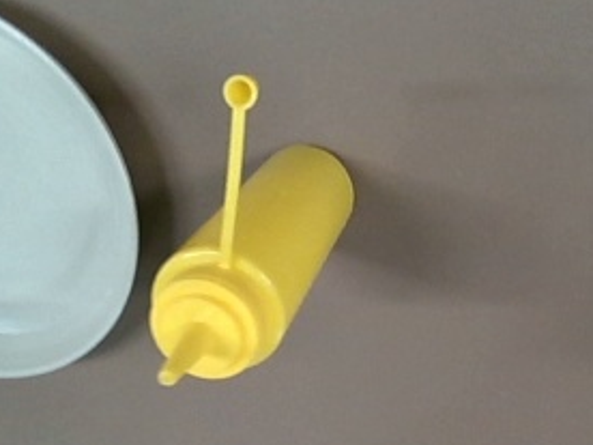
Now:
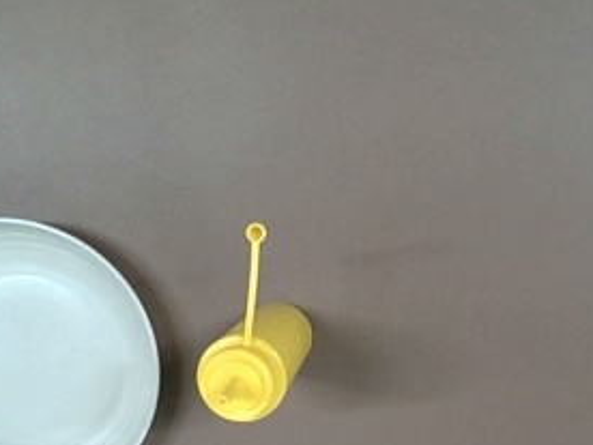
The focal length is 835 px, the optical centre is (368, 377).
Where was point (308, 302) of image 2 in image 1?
[350, 147]
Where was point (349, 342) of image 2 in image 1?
[403, 211]
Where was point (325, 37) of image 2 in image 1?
out of view
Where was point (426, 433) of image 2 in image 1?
[498, 343]
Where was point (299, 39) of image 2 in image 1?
out of view
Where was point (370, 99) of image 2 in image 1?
out of view
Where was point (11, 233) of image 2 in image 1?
out of view
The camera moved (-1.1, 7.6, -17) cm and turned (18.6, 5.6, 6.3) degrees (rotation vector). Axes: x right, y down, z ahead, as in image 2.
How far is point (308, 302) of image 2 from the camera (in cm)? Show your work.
Match in image 1: (350, 147)
Lens distortion: small
Without the rotation = (350, 147) rotated by (-18.6, -5.6, -6.3) degrees = (260, 430)
Shift in y = 430 - 302 = 128 px
Pixels from centre = 430 - 377 = 53 px
Depth = (focal length × move down - pixels from centre × move ahead) / shift = (835 × 7.6 - 53 × (-17)) / 128 = (6346 - (-901)) / 128 = 7247 / 128 = 56.6 cm
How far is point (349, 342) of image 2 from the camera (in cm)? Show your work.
Match in image 1: (403, 211)
Lens distortion: small
Without the rotation = (403, 211) rotated by (-18.6, -5.6, -6.3) degrees = (318, 486)
Shift in y = 486 - 342 = 144 px
Pixels from centre = 486 - 377 = 109 px
Depth = (focal length × move down - pixels from centre × move ahead) / shift = (835 × 7.6 - 109 × (-17)) / 144 = (6346 - (-1853)) / 144 = 8199 / 144 = 56.9 cm
